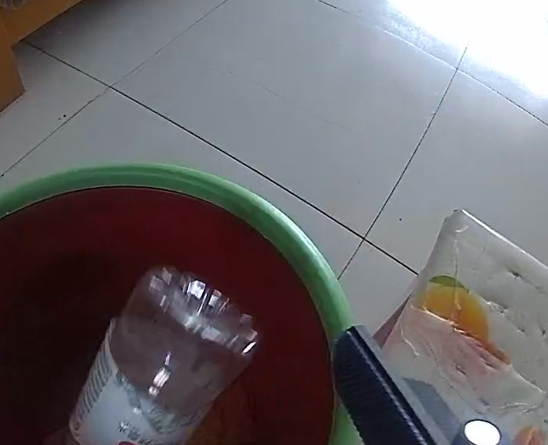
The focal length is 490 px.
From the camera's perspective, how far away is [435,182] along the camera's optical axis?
3.005 feet

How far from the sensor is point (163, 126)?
2.959 feet

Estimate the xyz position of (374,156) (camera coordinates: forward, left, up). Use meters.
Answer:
(0.929, -0.200, 0.125)

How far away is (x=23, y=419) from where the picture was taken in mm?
310

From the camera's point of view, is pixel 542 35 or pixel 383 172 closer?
pixel 383 172

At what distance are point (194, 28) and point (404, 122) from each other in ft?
1.745

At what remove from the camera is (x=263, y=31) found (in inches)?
43.47

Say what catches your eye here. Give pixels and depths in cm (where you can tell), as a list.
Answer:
- clear plastic bottle [163,396]
- table [536,357]: 26.2 cm

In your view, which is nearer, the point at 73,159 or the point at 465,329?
the point at 465,329

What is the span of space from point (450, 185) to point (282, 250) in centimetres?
76.6

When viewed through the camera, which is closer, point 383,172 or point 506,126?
point 383,172

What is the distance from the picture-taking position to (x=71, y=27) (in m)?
1.047

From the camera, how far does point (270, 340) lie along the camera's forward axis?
10.61 inches

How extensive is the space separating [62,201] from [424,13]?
4.195 feet

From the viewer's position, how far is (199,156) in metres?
0.875

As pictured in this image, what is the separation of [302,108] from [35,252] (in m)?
0.766

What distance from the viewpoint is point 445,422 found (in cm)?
8.3

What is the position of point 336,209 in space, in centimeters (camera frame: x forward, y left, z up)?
(85.0, -11.0, 2.2)
